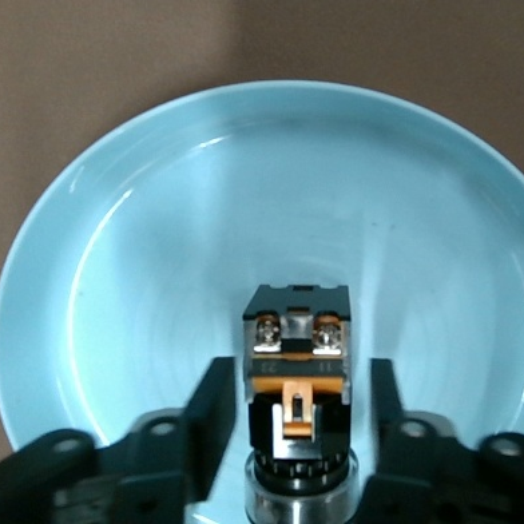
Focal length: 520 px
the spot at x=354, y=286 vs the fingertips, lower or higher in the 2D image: Higher
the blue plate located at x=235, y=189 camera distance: 15.5 cm
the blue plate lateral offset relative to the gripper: Left by 1.9 cm
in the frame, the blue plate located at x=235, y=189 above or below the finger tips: Above
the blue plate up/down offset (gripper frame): Up by 6.9 cm
